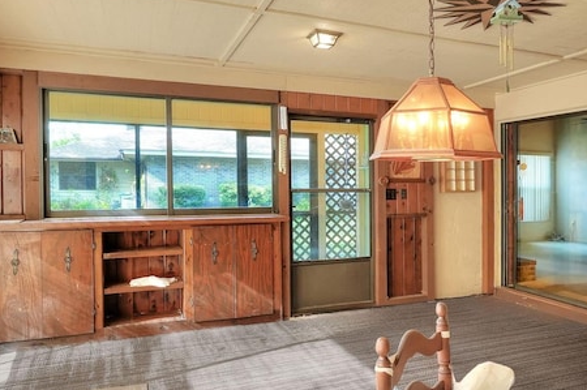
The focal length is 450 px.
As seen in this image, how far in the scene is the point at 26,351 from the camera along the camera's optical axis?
3.80m

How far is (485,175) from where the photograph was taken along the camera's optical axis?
5.41m

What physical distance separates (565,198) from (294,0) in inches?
148

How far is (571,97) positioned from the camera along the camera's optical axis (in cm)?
435

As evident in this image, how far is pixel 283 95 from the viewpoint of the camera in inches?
187

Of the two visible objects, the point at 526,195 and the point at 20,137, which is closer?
the point at 20,137

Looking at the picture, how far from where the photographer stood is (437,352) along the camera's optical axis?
1.46 meters

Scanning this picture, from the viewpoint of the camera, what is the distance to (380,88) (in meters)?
5.01

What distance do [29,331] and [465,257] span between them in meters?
4.46

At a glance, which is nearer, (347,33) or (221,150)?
(347,33)

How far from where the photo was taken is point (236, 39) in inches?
145

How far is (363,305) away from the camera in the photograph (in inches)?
197

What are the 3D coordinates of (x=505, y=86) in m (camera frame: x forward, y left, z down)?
(5.06, -2.47, -1.26)

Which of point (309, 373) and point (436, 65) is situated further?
point (436, 65)

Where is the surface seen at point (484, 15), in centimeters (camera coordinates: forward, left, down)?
(288, -126, -119)

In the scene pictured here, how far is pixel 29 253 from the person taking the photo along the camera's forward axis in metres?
3.83

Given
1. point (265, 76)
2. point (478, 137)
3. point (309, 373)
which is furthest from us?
point (265, 76)

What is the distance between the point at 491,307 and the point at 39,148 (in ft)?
15.5

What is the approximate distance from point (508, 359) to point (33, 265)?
3.80 metres

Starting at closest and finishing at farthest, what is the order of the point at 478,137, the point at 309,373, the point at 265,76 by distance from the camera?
the point at 478,137
the point at 309,373
the point at 265,76

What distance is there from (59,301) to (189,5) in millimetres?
2578

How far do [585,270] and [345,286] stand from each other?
2.59 meters

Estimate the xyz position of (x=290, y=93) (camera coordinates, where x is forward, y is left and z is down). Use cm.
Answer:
(475, 2, -106)
